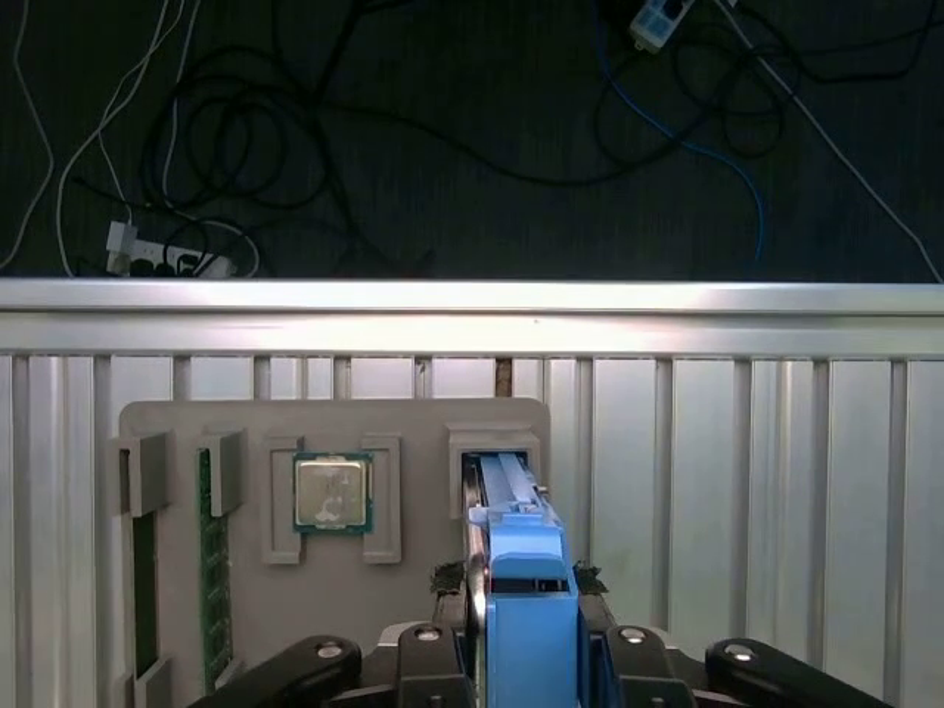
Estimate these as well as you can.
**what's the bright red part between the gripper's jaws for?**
the part between the jaws is actually light blue, not red, and i can't tell for sure what it's for.

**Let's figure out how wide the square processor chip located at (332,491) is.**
3.5 centimeters.

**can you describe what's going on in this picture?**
a black gripper is holding a light blue part at a slot in a grey tray, which also holds a square processor chip and thin green circuit boards. the tray sits on a ribbed silvery metal surface. beyond its edge is a dark floor with tangled cables and a white power strip.

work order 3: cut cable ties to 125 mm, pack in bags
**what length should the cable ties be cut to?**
the cable ties should be cut to 125 mm.

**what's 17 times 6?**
it's 102

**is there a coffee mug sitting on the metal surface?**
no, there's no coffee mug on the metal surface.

